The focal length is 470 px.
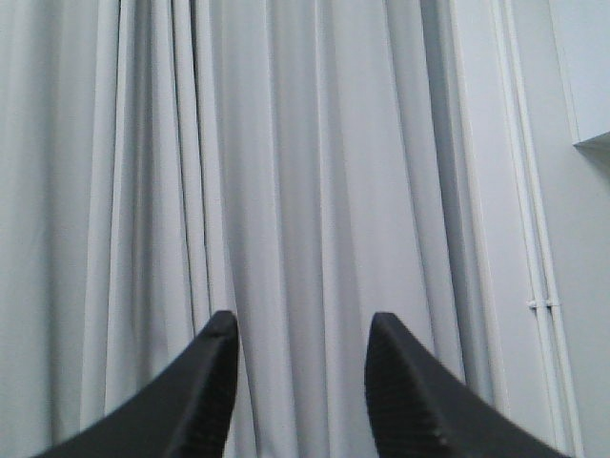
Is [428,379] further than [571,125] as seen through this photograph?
No

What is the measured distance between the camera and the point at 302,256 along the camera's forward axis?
0.825 metres

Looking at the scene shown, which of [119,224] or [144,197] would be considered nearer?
[119,224]

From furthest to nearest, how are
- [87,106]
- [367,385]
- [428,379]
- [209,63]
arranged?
[209,63] > [87,106] > [367,385] > [428,379]

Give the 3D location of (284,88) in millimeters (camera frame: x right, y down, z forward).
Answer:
(-39, -227, 879)

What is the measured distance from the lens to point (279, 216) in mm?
791

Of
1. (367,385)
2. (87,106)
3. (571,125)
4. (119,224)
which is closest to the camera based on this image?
(367,385)

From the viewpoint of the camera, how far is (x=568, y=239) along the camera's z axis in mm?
1018

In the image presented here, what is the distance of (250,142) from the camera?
0.824 meters

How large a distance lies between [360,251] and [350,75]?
1.127 ft

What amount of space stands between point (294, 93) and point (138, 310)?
476 mm

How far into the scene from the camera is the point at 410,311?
0.870 meters

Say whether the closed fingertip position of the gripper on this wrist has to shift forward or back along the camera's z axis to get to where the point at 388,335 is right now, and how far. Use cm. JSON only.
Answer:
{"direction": "back", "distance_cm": 1.8}

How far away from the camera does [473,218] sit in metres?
0.994

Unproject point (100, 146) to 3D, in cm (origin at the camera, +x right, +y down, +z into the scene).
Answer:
(-29.8, -9.2, 68.8)

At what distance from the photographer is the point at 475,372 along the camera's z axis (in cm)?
92.6

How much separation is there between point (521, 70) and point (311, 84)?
503mm

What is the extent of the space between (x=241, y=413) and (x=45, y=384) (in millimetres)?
271

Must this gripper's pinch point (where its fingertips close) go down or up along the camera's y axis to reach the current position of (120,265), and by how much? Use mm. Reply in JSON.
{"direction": "down", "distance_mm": 46}

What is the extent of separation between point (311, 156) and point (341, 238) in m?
0.161

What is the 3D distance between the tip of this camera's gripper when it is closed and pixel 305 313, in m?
0.703

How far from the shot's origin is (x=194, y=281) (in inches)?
28.02

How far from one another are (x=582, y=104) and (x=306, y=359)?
82.8cm

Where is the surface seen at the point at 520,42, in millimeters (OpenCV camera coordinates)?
(487, -378, 1073)

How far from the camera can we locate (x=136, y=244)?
708mm

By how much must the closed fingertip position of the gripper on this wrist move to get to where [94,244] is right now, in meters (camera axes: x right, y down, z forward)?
(-0.293, 0.016, 0.542)
